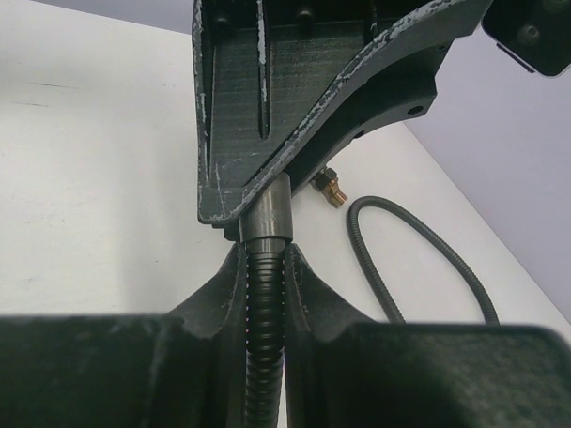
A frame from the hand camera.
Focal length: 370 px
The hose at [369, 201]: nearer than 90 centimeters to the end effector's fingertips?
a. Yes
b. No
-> a
